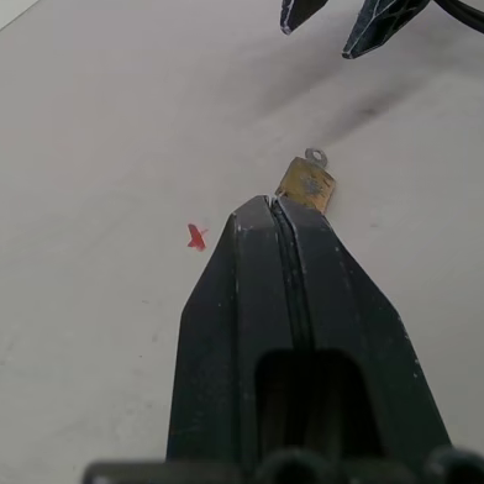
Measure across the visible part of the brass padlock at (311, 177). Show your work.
True size ≈ 2.2 cm
Opposite edges: (287, 168), (333, 186)
Size in pixels = √((333 − 287)² + (186 − 168)²) = 49 px
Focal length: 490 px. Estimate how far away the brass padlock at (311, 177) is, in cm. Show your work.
Distance from the camera = focal length × true size / size in pixels = 490 × 2.2 / 49 = 22.0 cm
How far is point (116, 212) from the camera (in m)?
0.214
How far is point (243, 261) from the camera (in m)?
0.071
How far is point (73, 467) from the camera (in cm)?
14.4
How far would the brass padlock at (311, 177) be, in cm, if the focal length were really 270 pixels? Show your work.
Distance from the camera = focal length × true size / size in pixels = 270 × 2.2 / 49 = 12.1 cm
